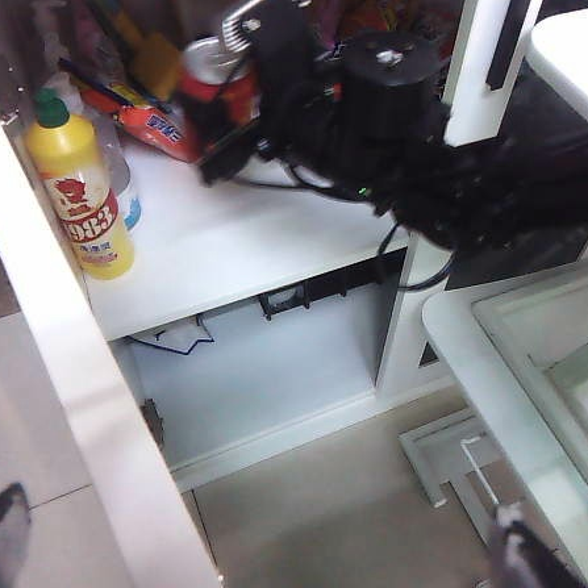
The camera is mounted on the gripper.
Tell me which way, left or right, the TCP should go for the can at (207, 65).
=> left
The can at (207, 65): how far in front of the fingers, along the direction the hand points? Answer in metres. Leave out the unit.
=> 0.409
